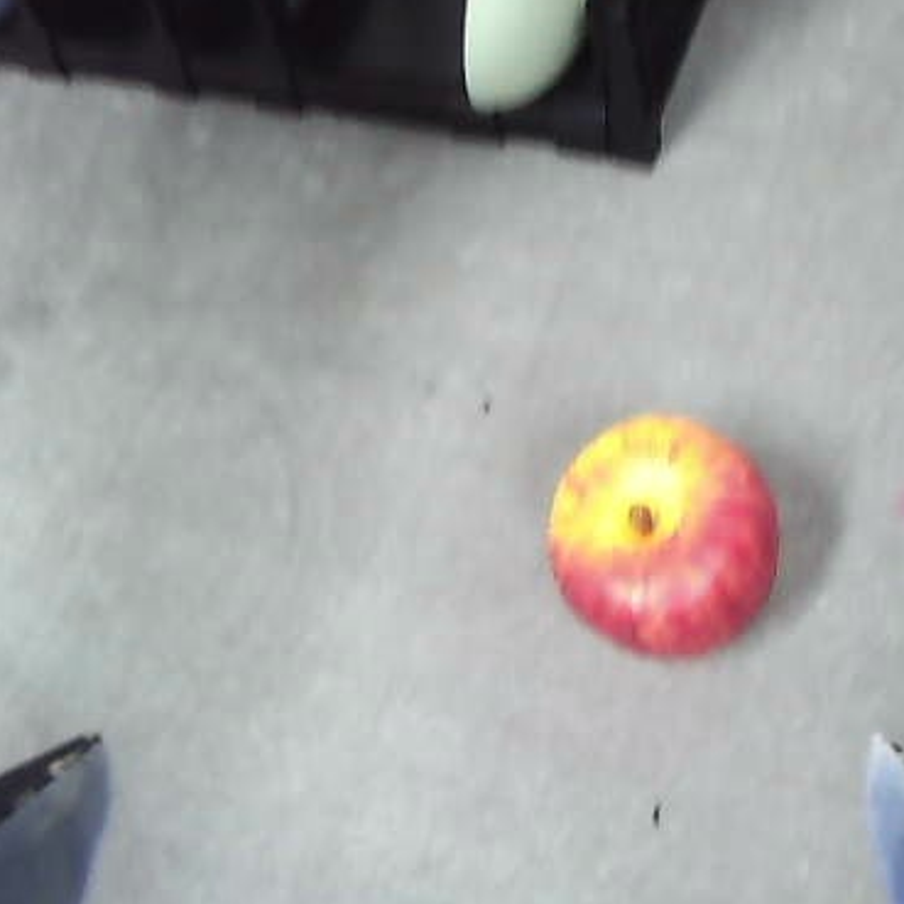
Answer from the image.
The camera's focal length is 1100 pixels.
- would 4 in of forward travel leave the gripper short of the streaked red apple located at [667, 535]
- Yes.
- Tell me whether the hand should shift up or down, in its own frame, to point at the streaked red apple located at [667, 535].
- Down.
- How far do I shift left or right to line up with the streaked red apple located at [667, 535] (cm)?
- 4.6 cm to the right.
